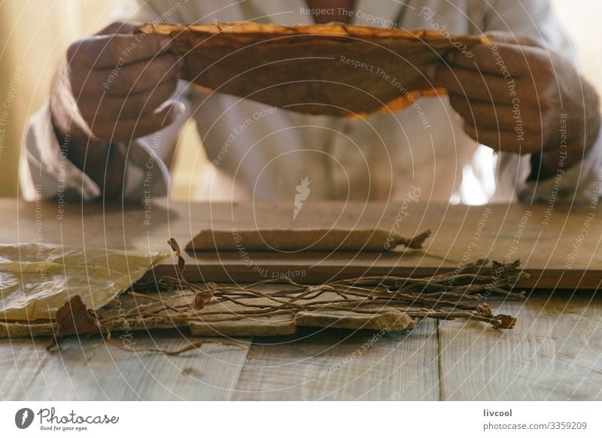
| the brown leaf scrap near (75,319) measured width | 26mm |
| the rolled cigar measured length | 175mm |
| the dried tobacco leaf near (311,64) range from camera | 908mm |
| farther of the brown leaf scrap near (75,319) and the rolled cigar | the rolled cigar |
